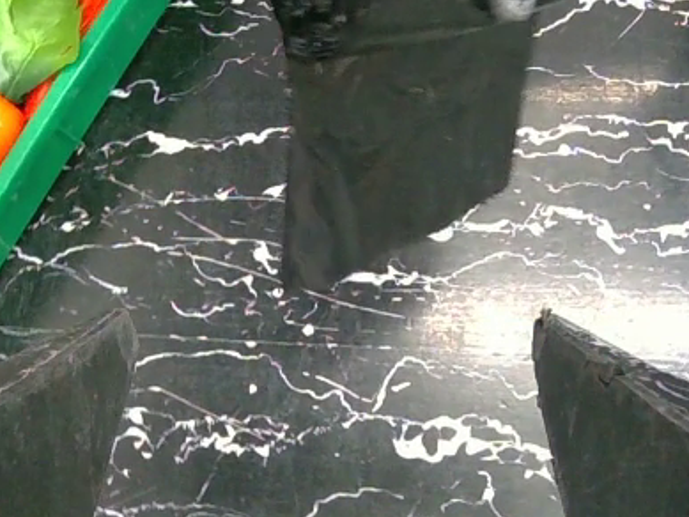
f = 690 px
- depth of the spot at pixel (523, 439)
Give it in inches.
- About 15.8 in from the camera.
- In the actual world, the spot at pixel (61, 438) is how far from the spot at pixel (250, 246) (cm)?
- It comes to 32.7 cm.
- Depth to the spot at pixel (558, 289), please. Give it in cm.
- Approximately 41.5 cm.
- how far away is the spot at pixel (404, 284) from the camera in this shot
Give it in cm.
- Roughly 42.4 cm from the viewpoint.
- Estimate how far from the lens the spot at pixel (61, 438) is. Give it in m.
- Roughly 0.112 m from the viewpoint.
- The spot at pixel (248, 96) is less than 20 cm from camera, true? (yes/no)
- No
